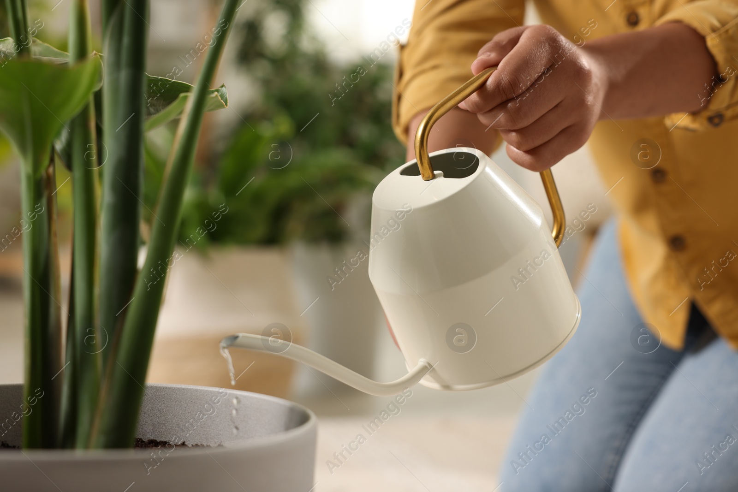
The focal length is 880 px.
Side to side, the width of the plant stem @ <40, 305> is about 1.9cm.
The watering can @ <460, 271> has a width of 14.5cm.
